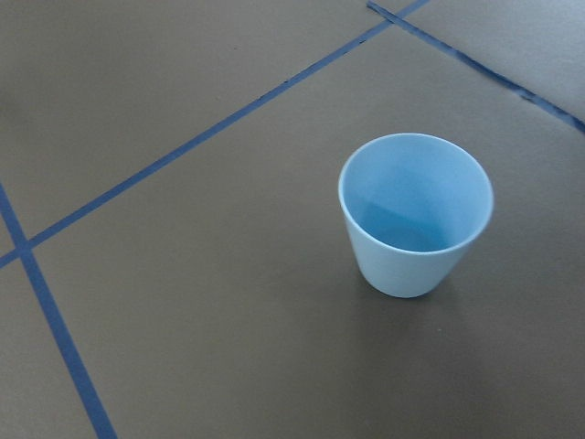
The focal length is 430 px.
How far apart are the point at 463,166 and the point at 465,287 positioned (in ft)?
0.284

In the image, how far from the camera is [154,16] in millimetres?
484

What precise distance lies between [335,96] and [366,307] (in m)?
0.199

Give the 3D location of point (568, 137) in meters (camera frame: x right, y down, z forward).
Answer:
(0.214, -0.066, 0.330)

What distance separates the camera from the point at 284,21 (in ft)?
1.478

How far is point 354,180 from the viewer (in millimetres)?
249

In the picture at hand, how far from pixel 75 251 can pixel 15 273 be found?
48 mm

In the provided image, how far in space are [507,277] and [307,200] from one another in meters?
0.149

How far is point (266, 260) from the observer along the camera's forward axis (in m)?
0.307

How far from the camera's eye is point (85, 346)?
0.290 m

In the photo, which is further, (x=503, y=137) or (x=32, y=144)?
(x=32, y=144)

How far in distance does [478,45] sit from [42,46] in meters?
0.468

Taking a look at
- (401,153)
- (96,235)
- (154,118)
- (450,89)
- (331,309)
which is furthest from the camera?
(154,118)

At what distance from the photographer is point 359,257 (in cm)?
26.3

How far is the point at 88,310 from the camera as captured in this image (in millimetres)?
304

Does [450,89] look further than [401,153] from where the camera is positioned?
Yes

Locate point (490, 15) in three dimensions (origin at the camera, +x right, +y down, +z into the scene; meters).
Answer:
(0.194, -0.203, 0.416)

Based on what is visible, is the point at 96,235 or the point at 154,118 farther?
the point at 154,118

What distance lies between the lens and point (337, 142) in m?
0.356

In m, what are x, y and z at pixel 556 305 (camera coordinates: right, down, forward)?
(0.165, 0.052, 0.266)

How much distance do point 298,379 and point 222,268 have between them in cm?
9.5

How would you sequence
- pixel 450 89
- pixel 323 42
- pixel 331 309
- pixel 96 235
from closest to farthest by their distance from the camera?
1. pixel 331 309
2. pixel 96 235
3. pixel 450 89
4. pixel 323 42

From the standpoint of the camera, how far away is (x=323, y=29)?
1.428ft
